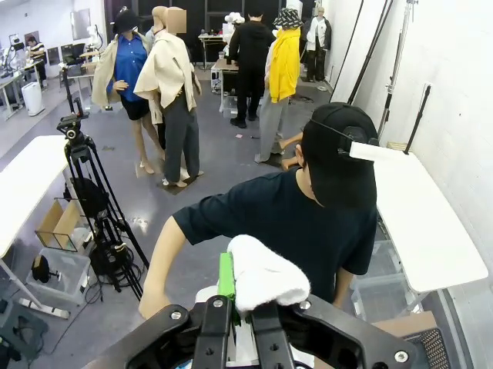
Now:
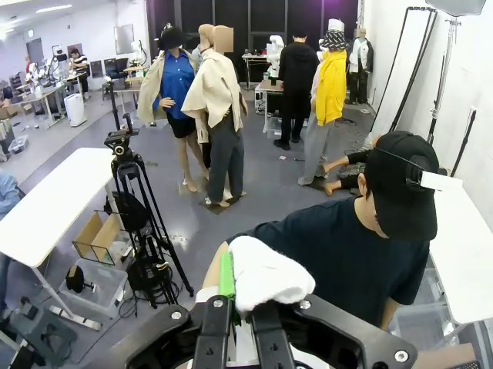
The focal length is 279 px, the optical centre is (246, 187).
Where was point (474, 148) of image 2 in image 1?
[430, 123]
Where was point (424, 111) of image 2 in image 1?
[380, 87]
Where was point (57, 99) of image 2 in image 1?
[15, 89]
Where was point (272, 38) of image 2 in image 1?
[227, 17]
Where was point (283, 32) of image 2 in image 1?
[240, 12]
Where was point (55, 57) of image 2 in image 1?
[12, 46]
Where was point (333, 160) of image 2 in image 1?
[289, 136]
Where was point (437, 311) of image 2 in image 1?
[399, 282]
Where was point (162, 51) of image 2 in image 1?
[116, 35]
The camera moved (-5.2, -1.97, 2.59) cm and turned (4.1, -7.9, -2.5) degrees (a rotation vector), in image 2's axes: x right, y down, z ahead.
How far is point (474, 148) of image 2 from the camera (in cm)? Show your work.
Same point in image 1: (430, 123)
Lens distortion: too large to triangulate
Depth ≈ 200.7 cm
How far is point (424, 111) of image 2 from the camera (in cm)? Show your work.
Same point in image 1: (380, 87)
Lens distortion: too large to triangulate
Depth ≈ 299.9 cm
